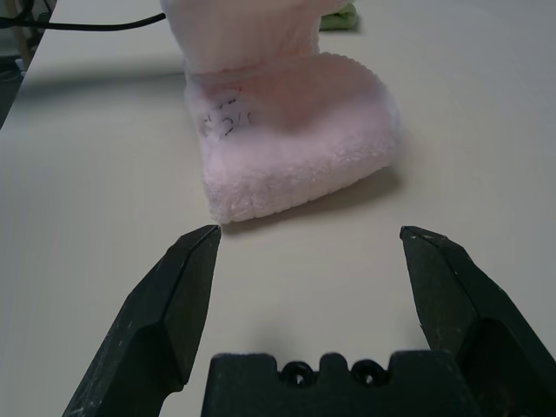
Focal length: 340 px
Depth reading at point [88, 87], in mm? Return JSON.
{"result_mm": 318}
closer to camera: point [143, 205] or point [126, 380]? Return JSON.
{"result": "point [126, 380]"}
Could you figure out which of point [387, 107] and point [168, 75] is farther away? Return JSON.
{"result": "point [168, 75]"}
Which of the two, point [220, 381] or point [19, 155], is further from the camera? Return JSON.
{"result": "point [19, 155]"}
